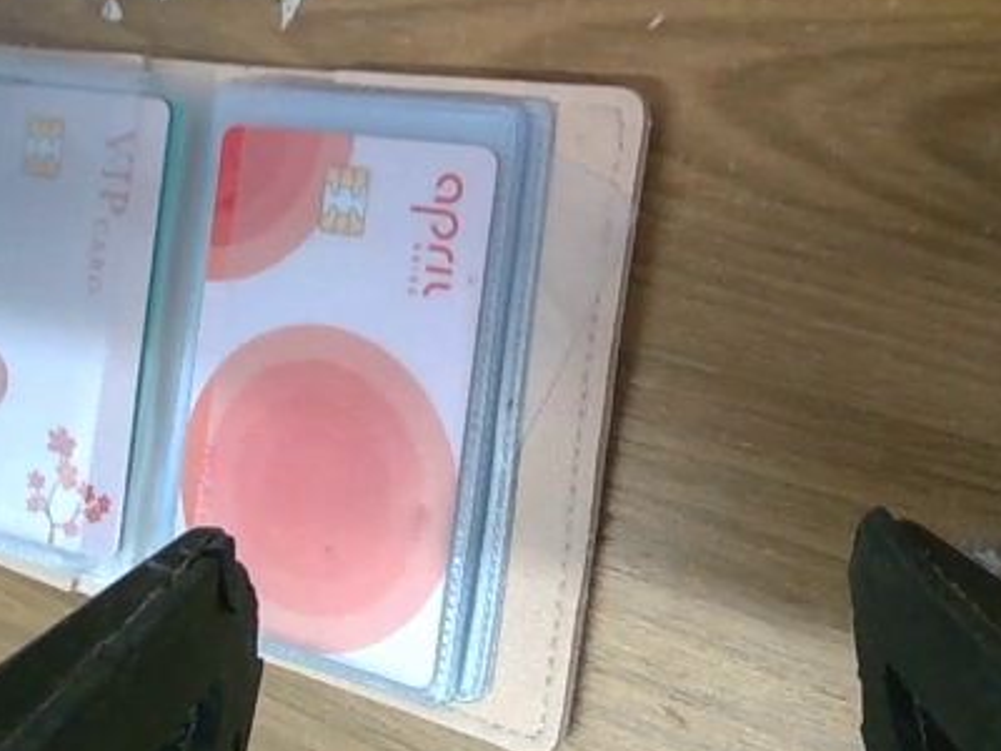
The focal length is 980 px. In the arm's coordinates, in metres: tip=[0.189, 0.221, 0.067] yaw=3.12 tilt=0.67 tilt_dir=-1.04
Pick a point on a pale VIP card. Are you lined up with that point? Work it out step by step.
Pale VIP card: pixel (21, 319)
Spot straight below the gripper: (698, 497)
Error right in the image ≈ -0.128 m
Error up in the image ≈ 0.028 m
Image right, in the arm's axes = (cos(yaw), sin(yaw)) = (cos(3.12), sin(3.12)) = (-1.000, 0.022)
Image up, in the arm's axes = (-sin(yaw), cos(yaw)) = (-0.022, -1.000)
Move = error right × image right + error up × image up = -0.128 × (-1.000, 0.022) + 0.028 × (-0.022, -1.000) = (0.127, -0.031) m
Goal = tip + move = (0.189, 0.221) + (0.127, -0.031) = (0.316, 0.190) m
Length of the move = √(0.127² + (-0.031)²) = 0.131 m
Lined up (within 0.02 m)? 0.131 ≥ 0.02, so no
